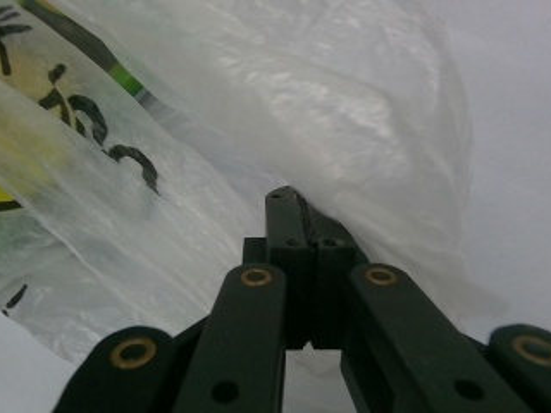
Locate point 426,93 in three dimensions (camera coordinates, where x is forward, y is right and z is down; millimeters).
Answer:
(125, 50, -38)

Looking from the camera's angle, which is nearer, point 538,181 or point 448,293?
point 448,293

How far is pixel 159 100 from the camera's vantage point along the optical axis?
15.3 centimetres

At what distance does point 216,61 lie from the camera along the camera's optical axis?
145 millimetres

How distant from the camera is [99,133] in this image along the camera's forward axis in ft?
0.472

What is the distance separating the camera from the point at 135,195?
0.136 meters

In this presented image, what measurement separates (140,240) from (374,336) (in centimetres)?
9.7

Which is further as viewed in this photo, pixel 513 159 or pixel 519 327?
pixel 513 159

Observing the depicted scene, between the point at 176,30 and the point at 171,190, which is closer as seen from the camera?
the point at 171,190

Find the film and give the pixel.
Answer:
(195, 136)

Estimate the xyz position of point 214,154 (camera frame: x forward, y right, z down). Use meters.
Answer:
(0.139, -0.023, -0.020)

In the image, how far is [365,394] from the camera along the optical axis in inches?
2.63

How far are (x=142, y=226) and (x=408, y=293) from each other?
0.323 ft

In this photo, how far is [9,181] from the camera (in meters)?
0.137

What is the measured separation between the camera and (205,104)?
0.144 meters

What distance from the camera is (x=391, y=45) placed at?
5.35 inches

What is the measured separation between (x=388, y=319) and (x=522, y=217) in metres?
0.091

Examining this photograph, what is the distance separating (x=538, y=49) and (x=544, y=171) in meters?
0.050
